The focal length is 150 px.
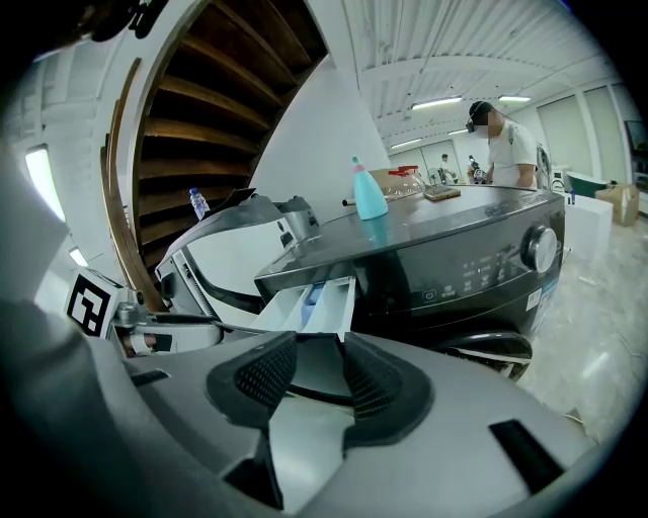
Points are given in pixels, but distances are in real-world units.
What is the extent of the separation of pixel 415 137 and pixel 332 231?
19.256ft

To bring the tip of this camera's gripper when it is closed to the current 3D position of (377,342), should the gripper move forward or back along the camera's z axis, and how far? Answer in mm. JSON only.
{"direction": "back", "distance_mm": 19}

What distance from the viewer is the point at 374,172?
4.442ft

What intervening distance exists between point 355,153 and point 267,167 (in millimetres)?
970

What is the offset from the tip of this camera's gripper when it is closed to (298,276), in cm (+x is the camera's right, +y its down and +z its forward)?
(-3.3, -2.0, 12.7)

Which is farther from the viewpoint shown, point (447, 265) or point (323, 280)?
point (323, 280)

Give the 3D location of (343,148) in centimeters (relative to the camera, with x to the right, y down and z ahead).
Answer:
(19.9, -109.5, 135.8)

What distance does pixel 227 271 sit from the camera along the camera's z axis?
0.475 meters

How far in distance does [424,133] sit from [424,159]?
992 millimetres

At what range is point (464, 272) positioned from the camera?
0.151 meters

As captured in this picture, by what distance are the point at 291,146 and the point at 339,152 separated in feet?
1.705

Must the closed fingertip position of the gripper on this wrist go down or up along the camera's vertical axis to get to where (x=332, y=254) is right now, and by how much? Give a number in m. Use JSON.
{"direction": "up", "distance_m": 0.055}

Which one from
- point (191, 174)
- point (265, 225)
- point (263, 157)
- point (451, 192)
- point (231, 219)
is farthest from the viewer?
point (263, 157)

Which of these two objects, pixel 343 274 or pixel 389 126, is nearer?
pixel 343 274

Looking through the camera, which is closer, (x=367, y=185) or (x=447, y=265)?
(x=447, y=265)

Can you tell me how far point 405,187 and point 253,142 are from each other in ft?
5.250

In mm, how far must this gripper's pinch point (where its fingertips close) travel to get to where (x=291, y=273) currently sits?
140

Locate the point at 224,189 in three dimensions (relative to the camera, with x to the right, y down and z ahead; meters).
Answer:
(-1.112, -0.737, 1.446)

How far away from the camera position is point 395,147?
4.325 metres

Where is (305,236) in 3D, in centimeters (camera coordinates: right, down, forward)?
(-15.0, -15.5, 119.6)

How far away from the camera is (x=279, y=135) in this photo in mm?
1351

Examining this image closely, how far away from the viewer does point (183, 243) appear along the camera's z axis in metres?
0.452

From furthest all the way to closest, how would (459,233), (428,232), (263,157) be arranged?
(263,157)
(428,232)
(459,233)

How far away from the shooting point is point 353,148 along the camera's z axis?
1.351 meters

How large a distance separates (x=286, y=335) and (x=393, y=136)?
221.32 inches

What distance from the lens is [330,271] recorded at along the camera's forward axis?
20.9 cm

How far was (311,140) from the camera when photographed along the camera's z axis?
1.351 m
